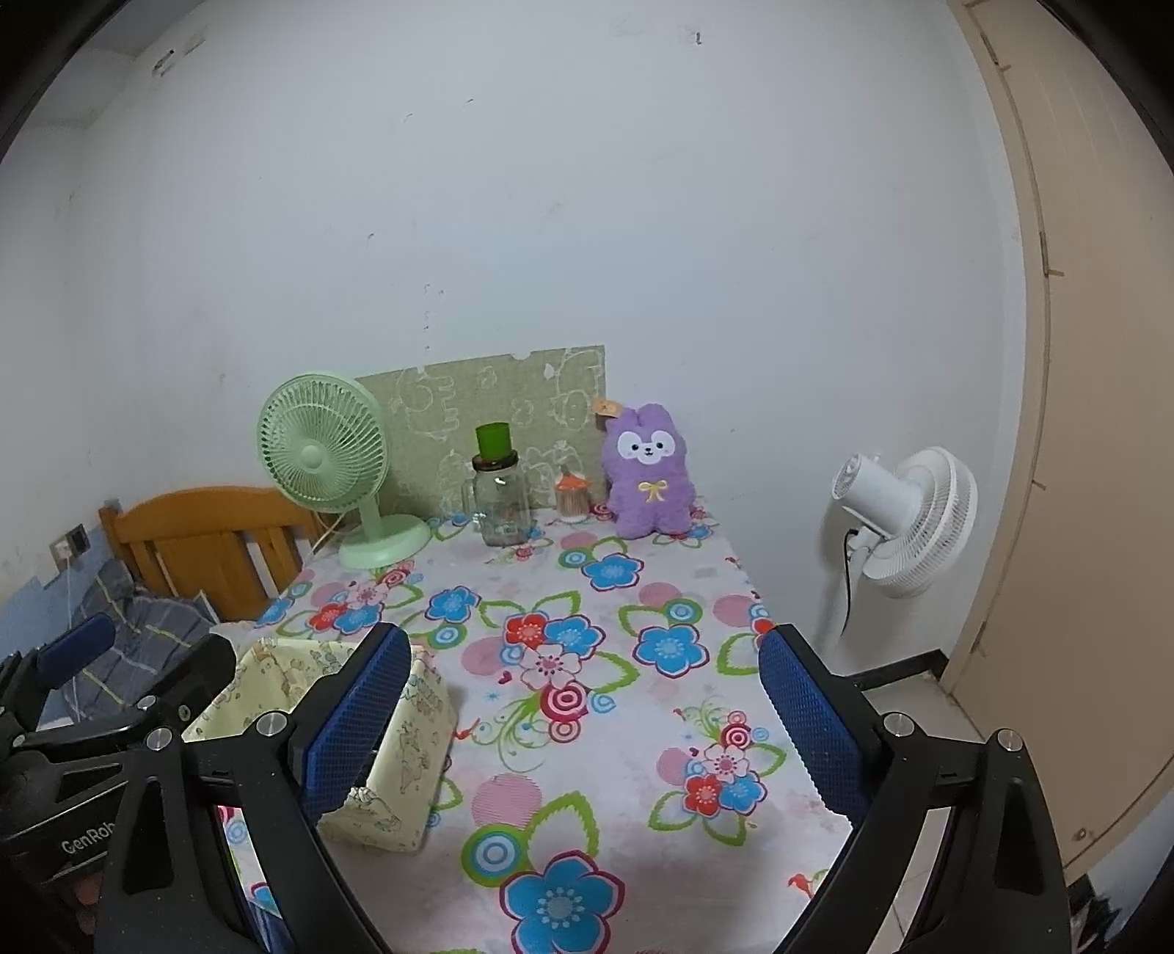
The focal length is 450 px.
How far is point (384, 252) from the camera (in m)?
0.647
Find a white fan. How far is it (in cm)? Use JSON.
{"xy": [919, 508], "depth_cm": 62.8}
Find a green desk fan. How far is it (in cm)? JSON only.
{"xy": [323, 448], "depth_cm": 54.8}
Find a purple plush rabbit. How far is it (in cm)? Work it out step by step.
Position in the image: (654, 494)
Edge pixels: (608, 477), (684, 465)
Apparent size = √((684 - 608)² + (477 - 465)²) = 77 px
Actual size ≈ 12.3 cm
Depth = focal length · actual size / apparent size = 450 · 12.3 / 77 = 71.9 cm
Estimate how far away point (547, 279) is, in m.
0.685
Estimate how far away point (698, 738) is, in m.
0.350
